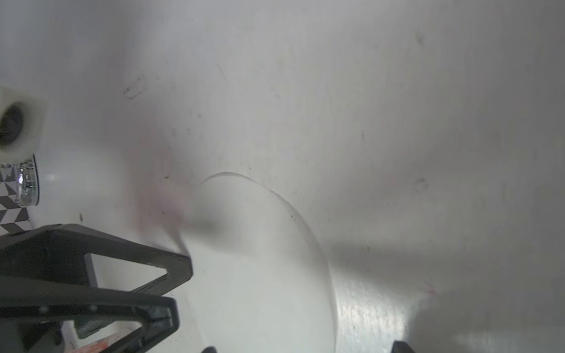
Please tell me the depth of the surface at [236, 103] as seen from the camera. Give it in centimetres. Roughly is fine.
13cm

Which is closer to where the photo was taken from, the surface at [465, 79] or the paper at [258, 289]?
The surface at [465, 79]

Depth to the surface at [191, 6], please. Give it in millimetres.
145mm

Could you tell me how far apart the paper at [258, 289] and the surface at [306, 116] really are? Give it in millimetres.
83mm

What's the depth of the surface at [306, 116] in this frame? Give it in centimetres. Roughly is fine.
11cm

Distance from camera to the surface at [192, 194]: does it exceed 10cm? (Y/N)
Y

